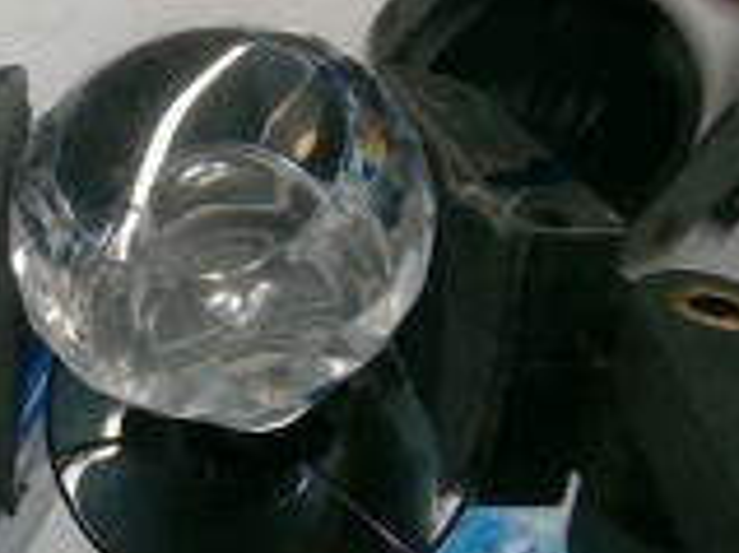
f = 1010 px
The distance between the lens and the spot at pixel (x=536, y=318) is 8.7 centimetres.
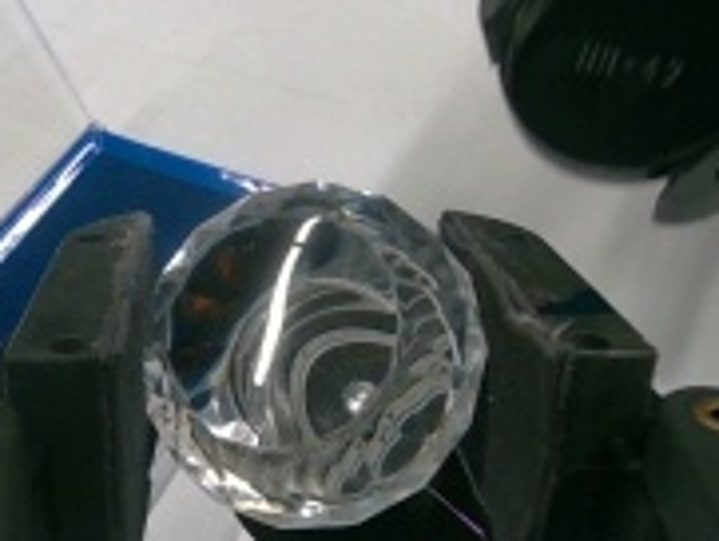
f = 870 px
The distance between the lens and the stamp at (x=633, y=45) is 18.6 centimetres.
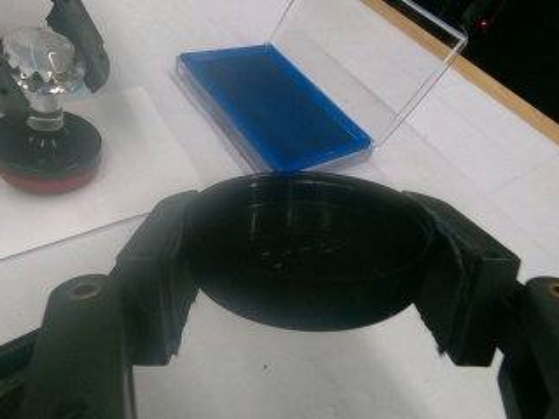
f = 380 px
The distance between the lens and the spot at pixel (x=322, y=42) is 30.9 centimetres.
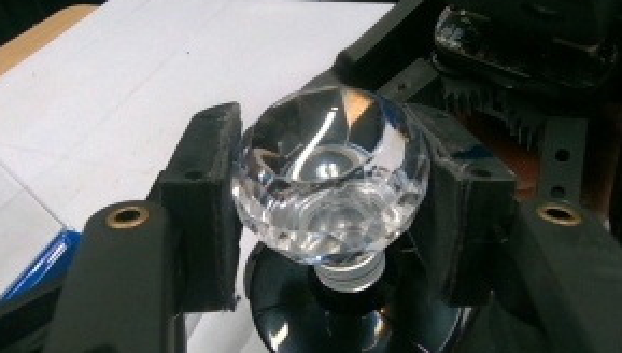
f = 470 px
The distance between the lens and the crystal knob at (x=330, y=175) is 8.5 centimetres.
